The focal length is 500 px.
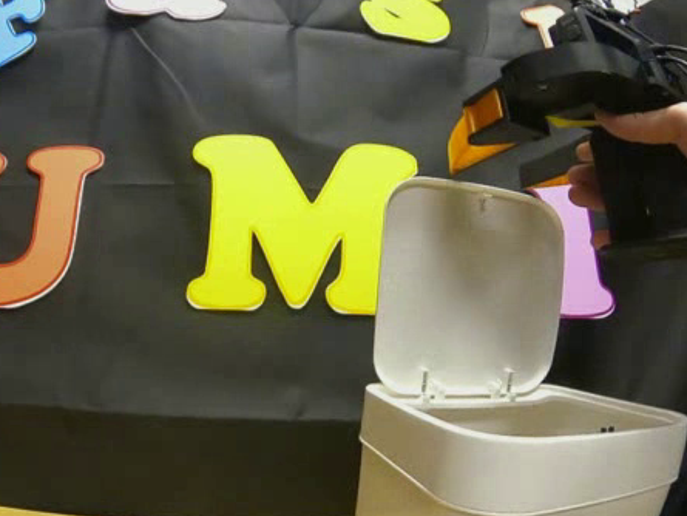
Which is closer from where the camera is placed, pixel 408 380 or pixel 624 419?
pixel 624 419

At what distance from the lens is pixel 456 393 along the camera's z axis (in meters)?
0.379

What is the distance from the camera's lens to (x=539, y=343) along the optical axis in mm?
400

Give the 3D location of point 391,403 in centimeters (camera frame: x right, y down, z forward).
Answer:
(3.2, 9.8, 28.7)

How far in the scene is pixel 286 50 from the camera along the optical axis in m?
0.731

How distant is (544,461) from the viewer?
0.634ft

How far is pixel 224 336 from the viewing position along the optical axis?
0.595 meters

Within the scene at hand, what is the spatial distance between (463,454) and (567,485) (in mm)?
57

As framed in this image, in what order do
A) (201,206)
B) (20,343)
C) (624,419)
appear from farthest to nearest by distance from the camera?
(201,206) > (20,343) > (624,419)

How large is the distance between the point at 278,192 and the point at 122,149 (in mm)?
225

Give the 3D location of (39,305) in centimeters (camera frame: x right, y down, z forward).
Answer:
(-37.9, 5.5, 53.4)

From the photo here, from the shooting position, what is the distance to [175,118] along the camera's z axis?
653mm

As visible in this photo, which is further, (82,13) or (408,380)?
(82,13)

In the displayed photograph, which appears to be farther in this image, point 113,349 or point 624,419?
point 113,349

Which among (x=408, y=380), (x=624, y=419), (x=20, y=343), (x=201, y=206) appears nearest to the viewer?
(x=624, y=419)

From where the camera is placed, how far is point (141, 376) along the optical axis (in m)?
0.552

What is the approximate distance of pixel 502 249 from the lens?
0.392m

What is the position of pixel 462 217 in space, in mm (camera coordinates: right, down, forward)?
(94, -39, 382)

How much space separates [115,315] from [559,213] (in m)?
0.685

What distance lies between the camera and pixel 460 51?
32.99 inches

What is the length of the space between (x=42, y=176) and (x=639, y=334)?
1001 millimetres

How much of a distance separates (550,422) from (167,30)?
77.9 centimetres

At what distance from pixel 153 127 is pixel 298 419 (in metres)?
0.494
